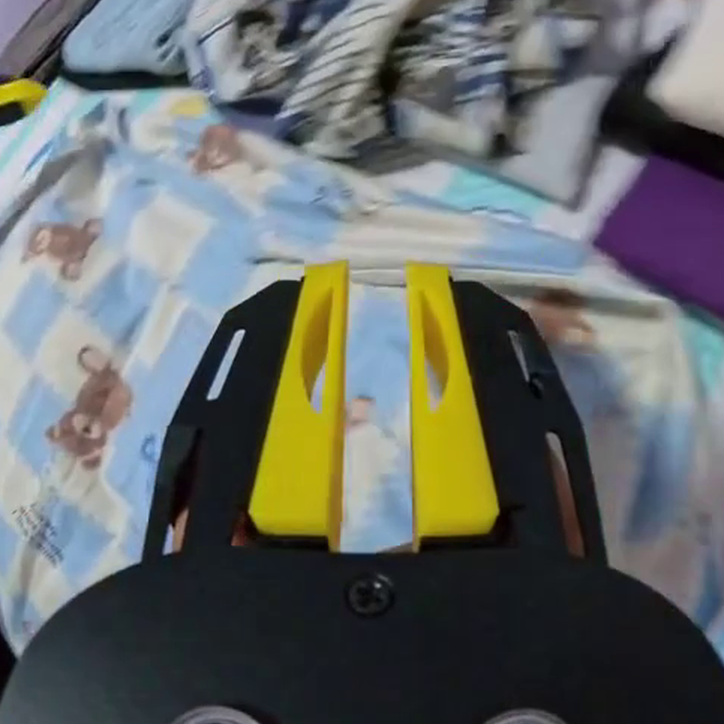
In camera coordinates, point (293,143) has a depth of 27.8 cm.
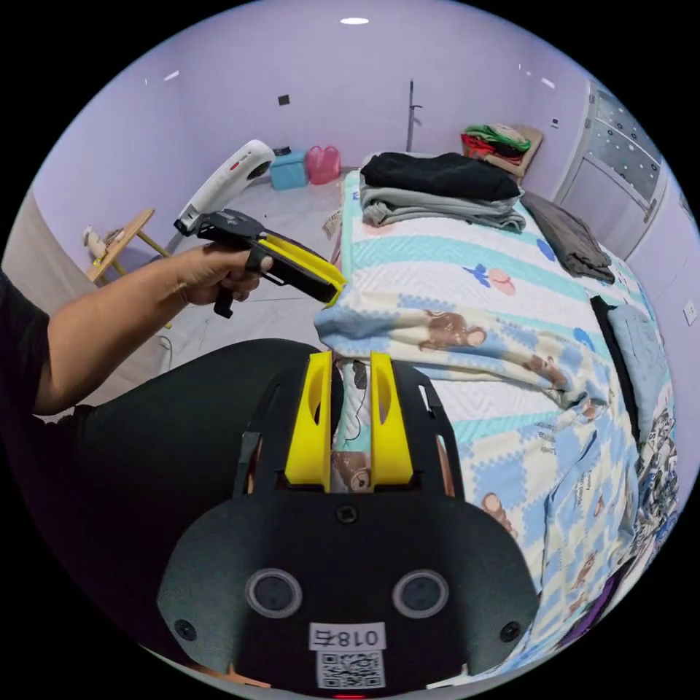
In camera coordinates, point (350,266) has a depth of 27.3 cm.
